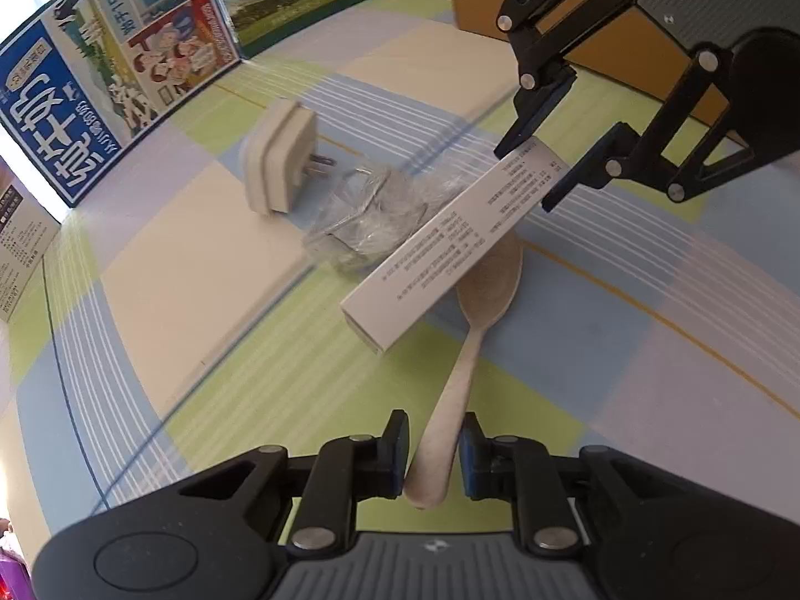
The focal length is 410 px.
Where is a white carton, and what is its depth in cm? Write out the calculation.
Position in the image: (429, 263)
Edges: (432, 217), (475, 262)
Apparent size = √((475 - 432)² + (262 - 217)²) = 62 px
Real size ≈ 2.4 cm
Distance = focal length · real size / apparent size = 410 · 2.4 / 62 = 15.9 cm
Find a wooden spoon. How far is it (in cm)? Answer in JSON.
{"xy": [487, 288], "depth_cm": 20.2}
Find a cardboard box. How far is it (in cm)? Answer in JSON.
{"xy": [654, 63], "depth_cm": 25.0}
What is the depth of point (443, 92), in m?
0.30
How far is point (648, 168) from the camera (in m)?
0.13
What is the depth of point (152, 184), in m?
0.31
